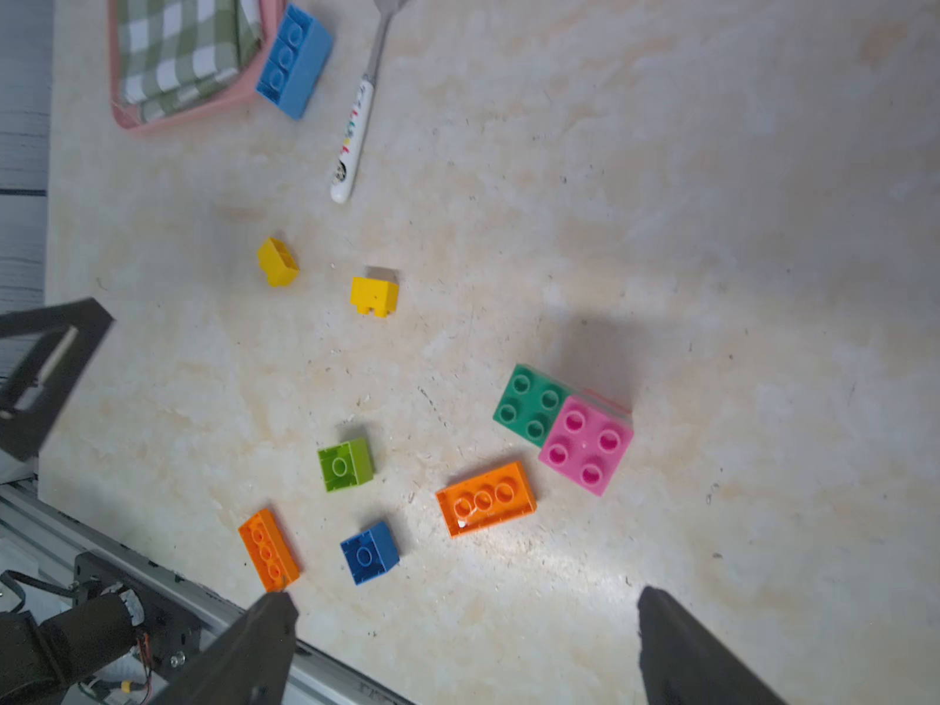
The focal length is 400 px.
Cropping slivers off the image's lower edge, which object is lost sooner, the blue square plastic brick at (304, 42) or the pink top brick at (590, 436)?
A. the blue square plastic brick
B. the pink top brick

B. the pink top brick

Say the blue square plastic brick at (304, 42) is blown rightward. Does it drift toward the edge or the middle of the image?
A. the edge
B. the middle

B. the middle

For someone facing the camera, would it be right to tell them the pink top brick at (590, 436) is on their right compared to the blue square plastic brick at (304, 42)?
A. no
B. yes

A. no

